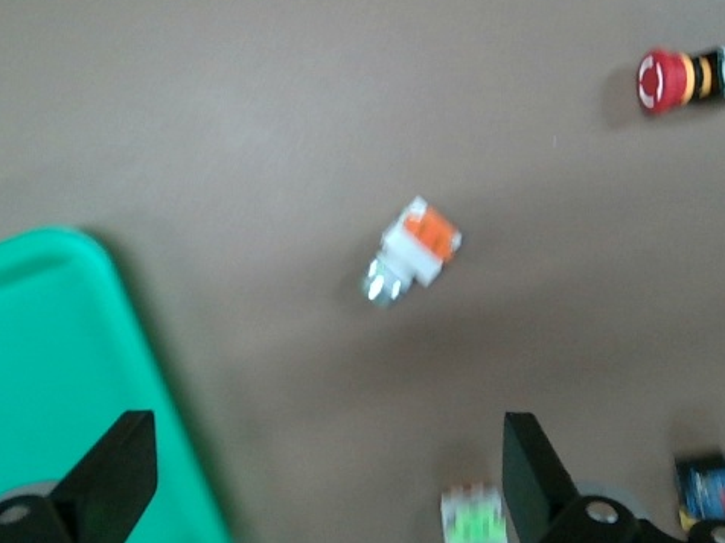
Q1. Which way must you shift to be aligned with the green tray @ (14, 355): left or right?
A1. left

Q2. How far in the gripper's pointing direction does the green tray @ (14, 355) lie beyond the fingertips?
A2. about 8.0 in

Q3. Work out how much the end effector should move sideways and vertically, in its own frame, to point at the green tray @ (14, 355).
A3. 8.4 in to the left, then 2.1 in down

